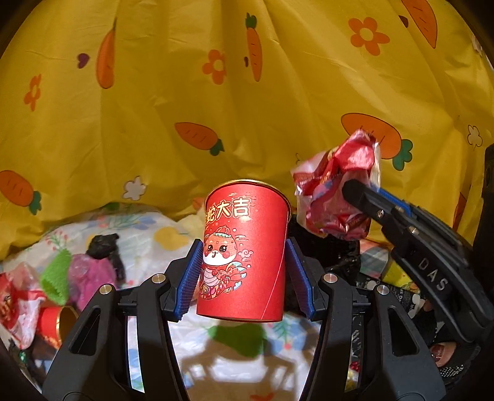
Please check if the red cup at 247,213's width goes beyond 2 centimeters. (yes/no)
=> Yes.
